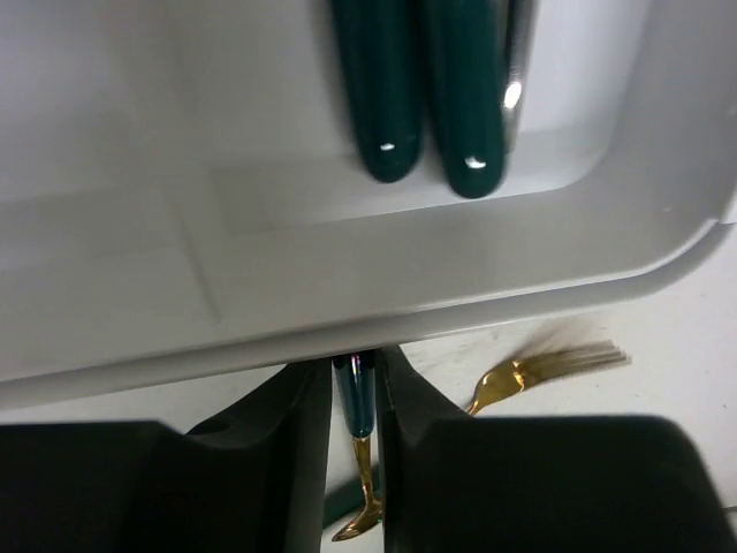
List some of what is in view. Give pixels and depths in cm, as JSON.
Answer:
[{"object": "spoon", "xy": [354, 398], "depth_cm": 15.2}]

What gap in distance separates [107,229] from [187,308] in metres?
0.031

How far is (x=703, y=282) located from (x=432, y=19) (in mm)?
151

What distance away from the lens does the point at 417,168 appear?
0.363ft

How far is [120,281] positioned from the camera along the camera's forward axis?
106mm

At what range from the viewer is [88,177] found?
9.8 centimetres

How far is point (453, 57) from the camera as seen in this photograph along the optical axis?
8.5 cm

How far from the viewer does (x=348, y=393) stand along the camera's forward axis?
0.494 ft

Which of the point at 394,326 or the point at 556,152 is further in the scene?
the point at 556,152

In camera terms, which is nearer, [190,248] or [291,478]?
[291,478]

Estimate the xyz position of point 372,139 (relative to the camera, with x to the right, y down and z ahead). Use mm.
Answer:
(0, -29, 93)

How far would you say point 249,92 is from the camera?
0.093 metres

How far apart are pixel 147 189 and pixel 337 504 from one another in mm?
185

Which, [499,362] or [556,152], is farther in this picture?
[499,362]

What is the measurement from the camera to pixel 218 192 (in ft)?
0.346

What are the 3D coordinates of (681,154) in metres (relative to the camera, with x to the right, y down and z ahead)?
(0.067, -0.027, 0.097)

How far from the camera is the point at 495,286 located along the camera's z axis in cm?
9.7

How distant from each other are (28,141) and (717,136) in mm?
137
